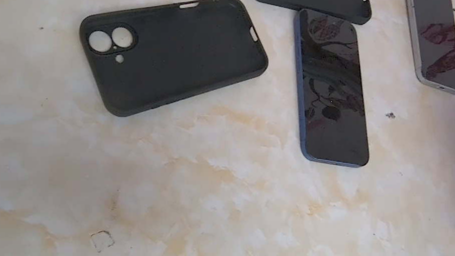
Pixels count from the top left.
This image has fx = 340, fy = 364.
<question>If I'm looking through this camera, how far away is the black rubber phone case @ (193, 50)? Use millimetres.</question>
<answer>Looks like 280 mm.</answer>
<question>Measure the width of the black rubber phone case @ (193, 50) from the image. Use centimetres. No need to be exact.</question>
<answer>Something like 8 cm.</answer>
